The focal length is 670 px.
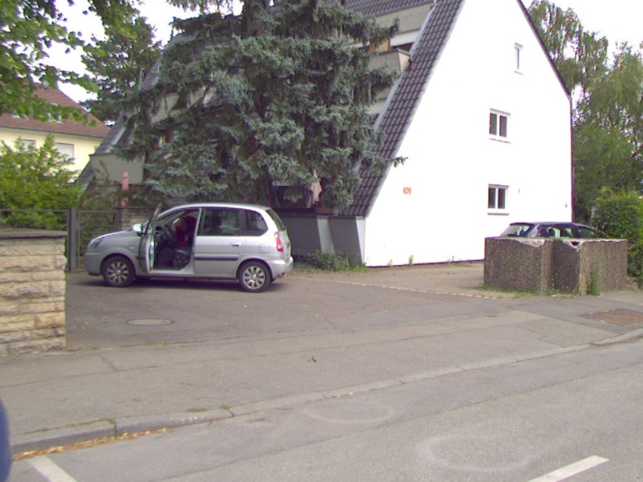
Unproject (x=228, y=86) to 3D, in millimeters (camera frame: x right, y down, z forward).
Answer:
(-1980, -3176, 14259)

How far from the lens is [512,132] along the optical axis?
85.1 ft

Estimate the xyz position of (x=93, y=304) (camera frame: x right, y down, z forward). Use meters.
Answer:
(-3.44, 0.93, 10.24)

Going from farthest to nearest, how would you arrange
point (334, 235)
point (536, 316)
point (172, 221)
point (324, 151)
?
point (334, 235) → point (324, 151) → point (172, 221) → point (536, 316)

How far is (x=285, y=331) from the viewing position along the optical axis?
8.57 metres

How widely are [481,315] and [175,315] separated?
4.73m

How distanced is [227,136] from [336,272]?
13.8ft

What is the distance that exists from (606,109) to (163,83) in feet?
105

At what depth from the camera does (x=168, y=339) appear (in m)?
7.70

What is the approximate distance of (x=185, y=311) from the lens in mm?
9910

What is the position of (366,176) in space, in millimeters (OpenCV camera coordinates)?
(1395, -1903, 20480)

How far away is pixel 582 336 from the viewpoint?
9602mm

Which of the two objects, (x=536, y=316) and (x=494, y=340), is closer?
(x=494, y=340)

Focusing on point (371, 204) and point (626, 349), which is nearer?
point (626, 349)

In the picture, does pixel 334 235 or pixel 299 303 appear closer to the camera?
pixel 299 303

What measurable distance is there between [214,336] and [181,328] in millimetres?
605

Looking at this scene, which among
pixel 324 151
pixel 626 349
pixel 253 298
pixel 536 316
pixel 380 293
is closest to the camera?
pixel 626 349

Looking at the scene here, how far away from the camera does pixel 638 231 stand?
14.6m

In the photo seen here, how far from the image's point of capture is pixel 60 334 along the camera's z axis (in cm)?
711

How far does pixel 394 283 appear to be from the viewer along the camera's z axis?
14126 millimetres

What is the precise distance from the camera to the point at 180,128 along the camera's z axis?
52.3 ft

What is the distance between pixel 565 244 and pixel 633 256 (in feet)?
7.49

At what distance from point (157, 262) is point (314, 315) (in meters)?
4.62
